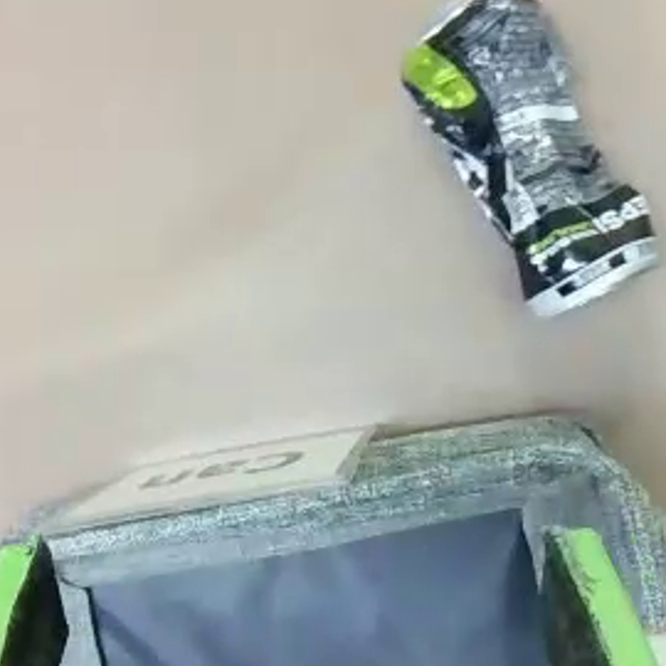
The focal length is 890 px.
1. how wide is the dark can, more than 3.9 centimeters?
Yes.
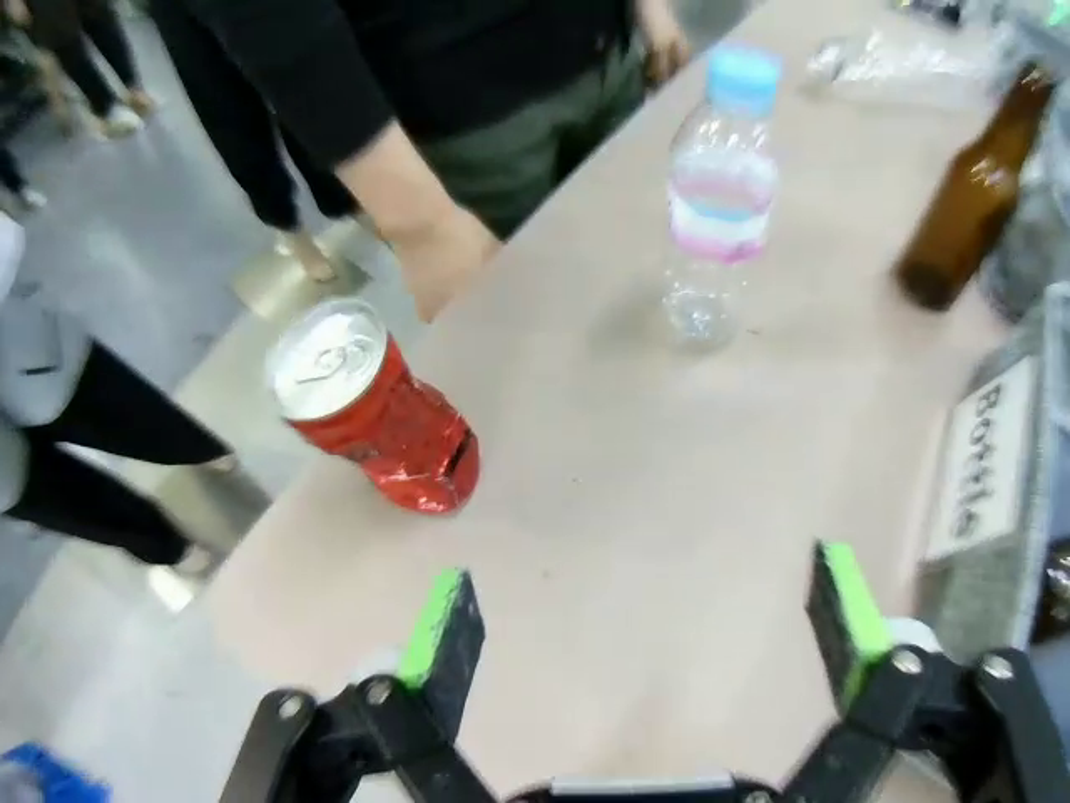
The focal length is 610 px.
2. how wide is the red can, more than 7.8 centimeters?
No.
